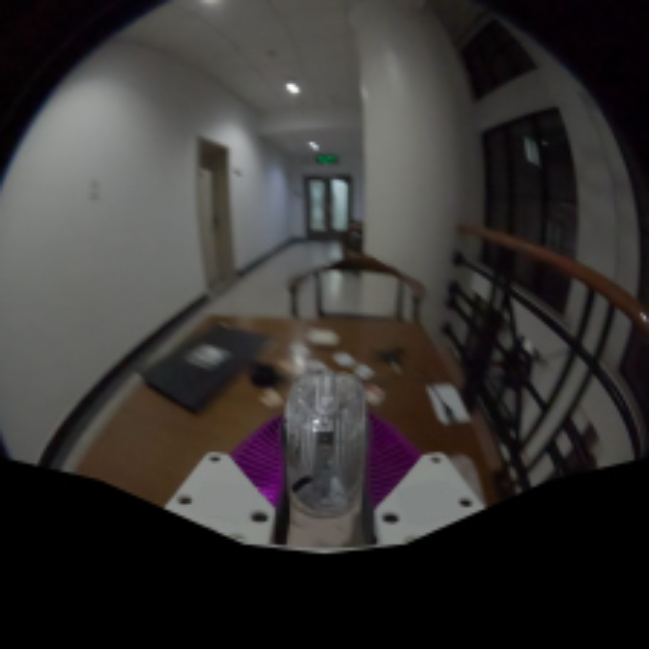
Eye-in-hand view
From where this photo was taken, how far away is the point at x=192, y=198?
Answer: The point at x=192, y=198 sits about 239.0 cm away.
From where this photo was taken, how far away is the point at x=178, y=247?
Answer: The point at x=178, y=247 sits about 234.1 cm away.
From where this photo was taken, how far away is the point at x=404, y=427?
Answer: The point at x=404, y=427 sits about 39.4 cm away.
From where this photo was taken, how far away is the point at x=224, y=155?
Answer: The point at x=224, y=155 sits about 283.3 cm away.
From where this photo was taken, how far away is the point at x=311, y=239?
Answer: The point at x=311, y=239 sits about 706.2 cm away.
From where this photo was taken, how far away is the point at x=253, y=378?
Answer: The point at x=253, y=378 sits about 48.9 cm away.
